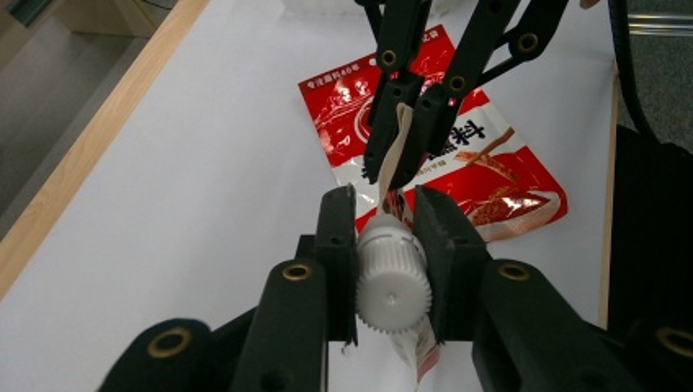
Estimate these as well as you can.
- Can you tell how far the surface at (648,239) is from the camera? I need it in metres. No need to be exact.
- Approximately 0.32 metres.
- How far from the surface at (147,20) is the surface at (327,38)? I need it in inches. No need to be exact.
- Approximately 56 inches.
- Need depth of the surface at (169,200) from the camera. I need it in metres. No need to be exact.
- Approximately 0.35 metres.
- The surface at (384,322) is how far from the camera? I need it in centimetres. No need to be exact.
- Approximately 8 centimetres.
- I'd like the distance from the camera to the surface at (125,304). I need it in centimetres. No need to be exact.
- Approximately 31 centimetres.
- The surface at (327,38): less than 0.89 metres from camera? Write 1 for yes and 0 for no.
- 1
